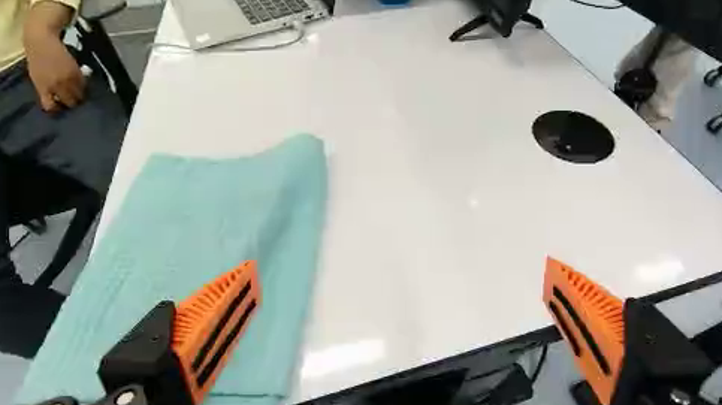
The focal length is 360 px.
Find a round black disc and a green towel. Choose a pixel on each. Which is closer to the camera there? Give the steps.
Round black disc: at (573, 138), depth ≈ 40.4 cm
Green towel: at (195, 217), depth ≈ 31.6 cm
Depths: 31.6 < 40.4
Answer: green towel
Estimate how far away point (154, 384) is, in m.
0.108
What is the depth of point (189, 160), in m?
0.368
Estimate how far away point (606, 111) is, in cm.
43.8
